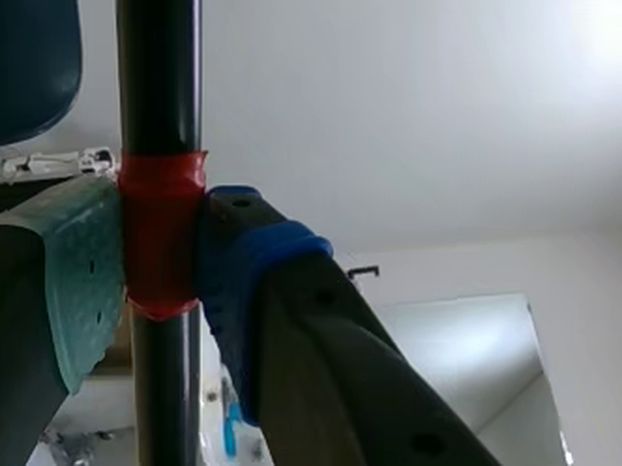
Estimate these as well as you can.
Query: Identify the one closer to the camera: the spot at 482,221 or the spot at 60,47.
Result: spot at 60,47
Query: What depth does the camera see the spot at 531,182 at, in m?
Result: 2.64
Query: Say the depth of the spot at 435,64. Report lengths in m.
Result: 2.05
